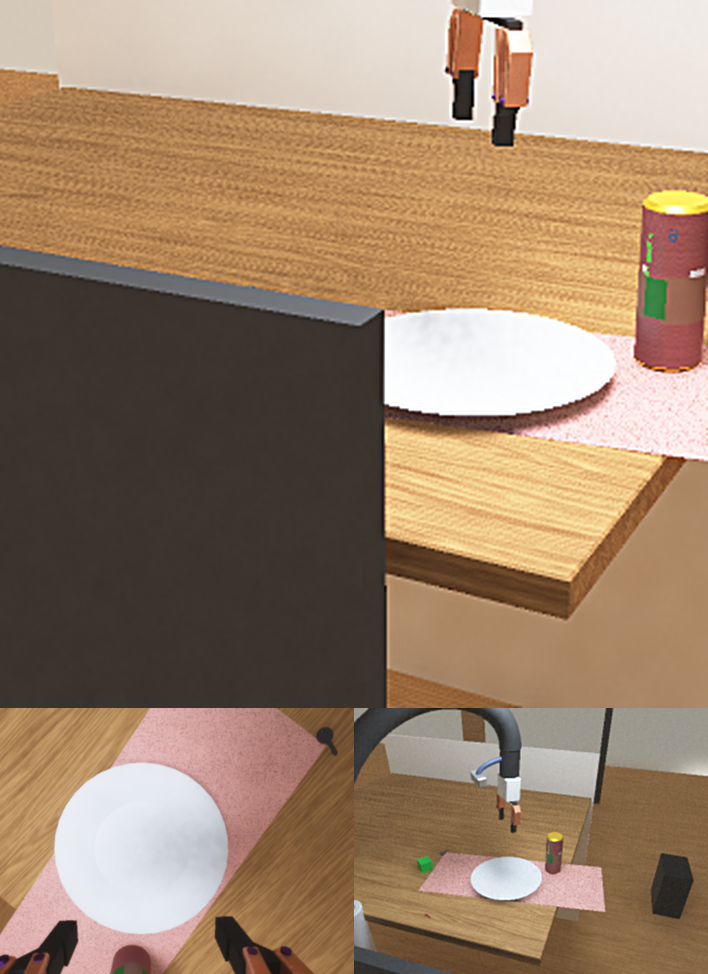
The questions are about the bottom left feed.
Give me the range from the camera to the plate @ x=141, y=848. Maybe 327 mm.
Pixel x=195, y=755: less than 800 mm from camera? Yep.
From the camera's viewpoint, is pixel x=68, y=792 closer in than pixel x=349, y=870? Yep.
